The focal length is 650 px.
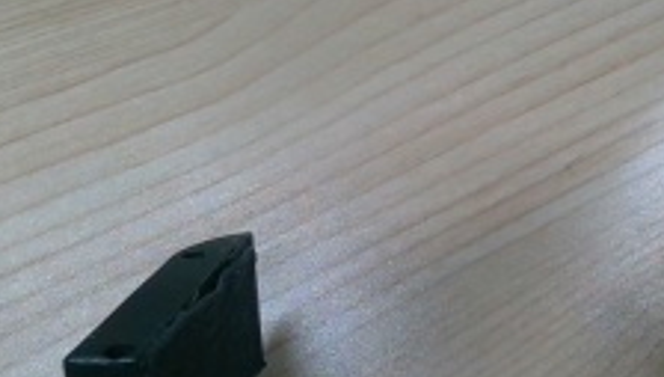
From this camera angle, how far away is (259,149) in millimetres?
129

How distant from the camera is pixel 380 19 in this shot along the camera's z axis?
0.477 ft

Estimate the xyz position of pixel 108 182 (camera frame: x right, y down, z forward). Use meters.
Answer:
(-0.041, -0.001, 0.128)

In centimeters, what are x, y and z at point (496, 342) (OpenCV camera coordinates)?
(2.7, 2.5, 10.1)

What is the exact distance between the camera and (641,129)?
0.398 feet

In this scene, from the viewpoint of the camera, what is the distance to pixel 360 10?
0.148 m

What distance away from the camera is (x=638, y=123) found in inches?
4.81

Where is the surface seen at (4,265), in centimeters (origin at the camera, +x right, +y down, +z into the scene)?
(-5.7, 1.4, 12.1)

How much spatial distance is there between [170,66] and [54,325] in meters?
0.059

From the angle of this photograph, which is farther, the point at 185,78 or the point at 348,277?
the point at 185,78

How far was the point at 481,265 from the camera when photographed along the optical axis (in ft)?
0.358

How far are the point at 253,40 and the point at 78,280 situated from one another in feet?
0.203

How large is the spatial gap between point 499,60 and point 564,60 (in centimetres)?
1.4

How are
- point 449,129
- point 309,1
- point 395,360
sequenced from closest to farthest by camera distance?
point 395,360 < point 449,129 < point 309,1

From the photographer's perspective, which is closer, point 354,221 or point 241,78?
point 354,221

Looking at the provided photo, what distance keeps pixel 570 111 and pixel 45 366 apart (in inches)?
4.14

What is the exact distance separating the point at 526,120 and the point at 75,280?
8.8 centimetres

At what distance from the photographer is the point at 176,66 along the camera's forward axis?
0.471ft

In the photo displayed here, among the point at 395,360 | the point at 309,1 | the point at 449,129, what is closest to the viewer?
the point at 395,360

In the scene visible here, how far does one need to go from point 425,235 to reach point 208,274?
0.045m

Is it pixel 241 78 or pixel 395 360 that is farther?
pixel 241 78

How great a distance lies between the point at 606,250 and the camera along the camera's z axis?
0.353 ft

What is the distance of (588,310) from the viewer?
10.2cm
